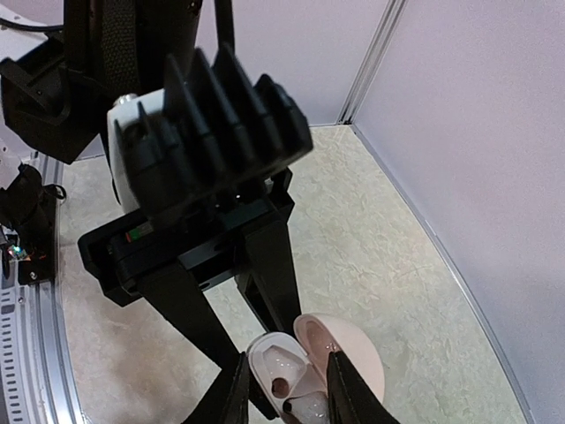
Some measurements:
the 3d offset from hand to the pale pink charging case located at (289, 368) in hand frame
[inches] 0.0 inches right, 0.3 inches down, 0.2 inches forward
